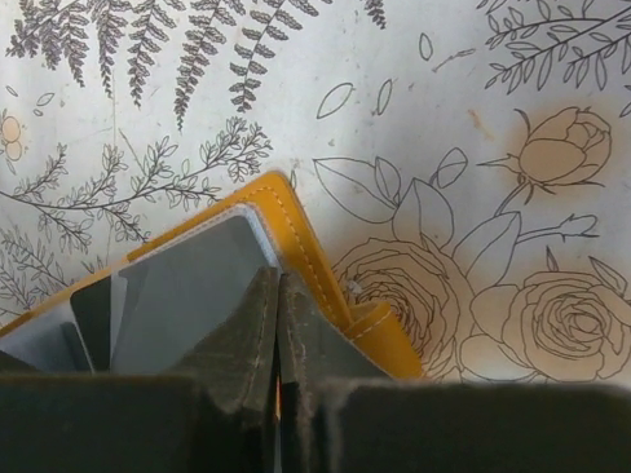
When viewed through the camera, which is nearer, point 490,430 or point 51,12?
point 490,430

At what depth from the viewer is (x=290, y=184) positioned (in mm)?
154

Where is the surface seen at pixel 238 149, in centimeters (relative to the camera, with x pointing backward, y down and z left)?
(-15.9, -2.5, 2.2)

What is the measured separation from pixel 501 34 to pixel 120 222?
0.414 ft

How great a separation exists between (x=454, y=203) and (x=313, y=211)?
37 millimetres

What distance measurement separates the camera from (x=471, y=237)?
0.447 ft

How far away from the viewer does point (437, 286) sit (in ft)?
0.463

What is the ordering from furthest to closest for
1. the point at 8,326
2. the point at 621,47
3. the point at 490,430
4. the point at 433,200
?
the point at 8,326
the point at 433,200
the point at 621,47
the point at 490,430

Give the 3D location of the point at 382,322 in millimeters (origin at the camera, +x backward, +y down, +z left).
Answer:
(-144, 22, -17)

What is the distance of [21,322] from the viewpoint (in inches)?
7.88

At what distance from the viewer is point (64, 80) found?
18.3 centimetres

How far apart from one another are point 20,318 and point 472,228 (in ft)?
0.539

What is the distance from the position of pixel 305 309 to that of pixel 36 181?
0.133 metres

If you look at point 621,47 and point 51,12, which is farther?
point 51,12

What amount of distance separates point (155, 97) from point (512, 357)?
0.124 metres

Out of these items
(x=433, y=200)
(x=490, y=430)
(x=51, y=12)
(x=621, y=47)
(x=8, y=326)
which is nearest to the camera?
(x=490, y=430)

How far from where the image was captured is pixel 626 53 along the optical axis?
11.8cm

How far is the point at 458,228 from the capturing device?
0.449 feet

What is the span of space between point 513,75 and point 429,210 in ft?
0.119

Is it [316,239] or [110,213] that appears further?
[110,213]

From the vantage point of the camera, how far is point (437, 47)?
13.3 cm

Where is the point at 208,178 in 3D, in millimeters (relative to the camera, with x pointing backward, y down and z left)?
(-164, -17, 32)

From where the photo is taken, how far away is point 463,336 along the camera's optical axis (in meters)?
0.140
